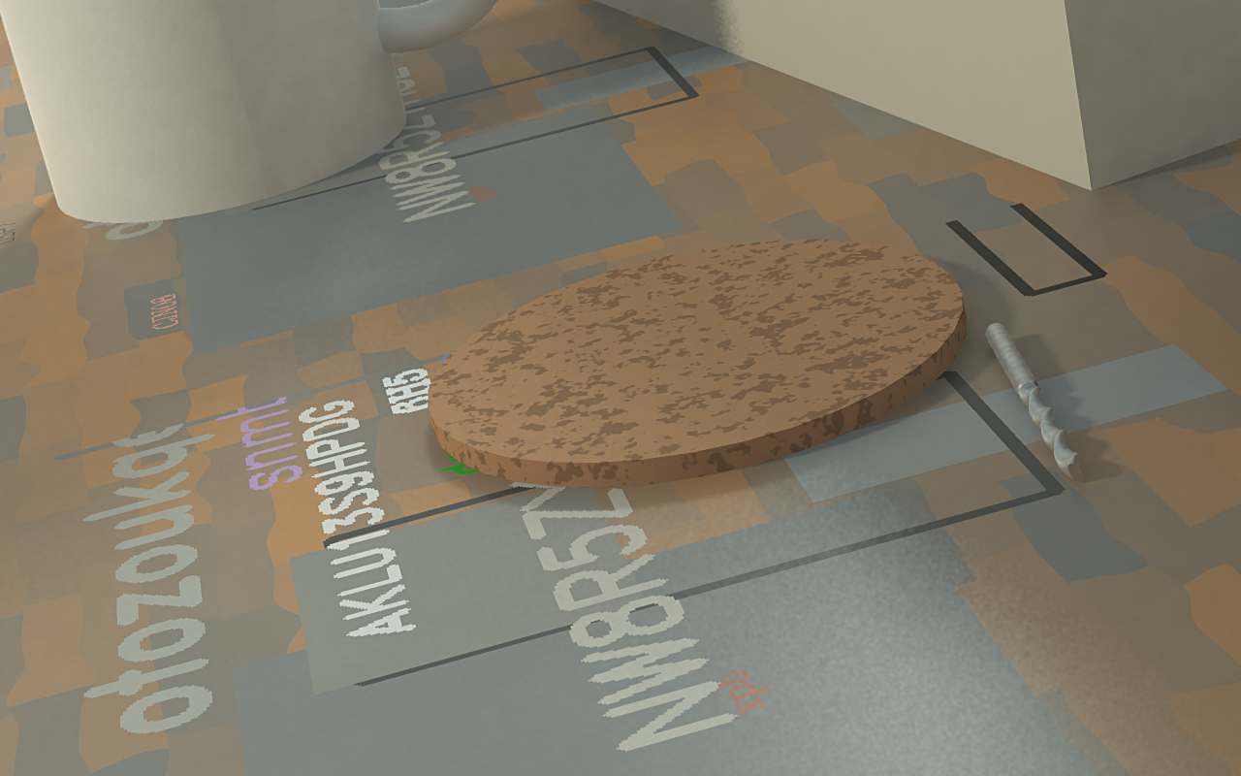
<question>Measure the straight-line distance from the coaster at pixel 697,363 to the surface at 269,756. Give it in metres.</question>
<answer>0.110 m</answer>
<question>the camera and the coaster at pixel 697,363 less than 0.9 m apart? True or false?</question>
<answer>True</answer>
<question>Guess how far the surface at 191,62 is from the lens. Give it in metres.</question>
<answer>0.544 m</answer>
<question>What distance separates the surface at 931,95 from the camera (metres)?</question>
<answer>0.504 m</answer>
<question>Determine whether the surface at 341,262 is positioned farther from the camera than the surface at 692,435. True or false?</question>
<answer>True</answer>
<question>Of the surface at 110,354 and the surface at 914,598, which lies nearer to the camera?</question>
<answer>The surface at 914,598</answer>
<question>What's the distance to the surface at 269,756 from the camera position (metres)?</question>
<answer>0.330 m</answer>
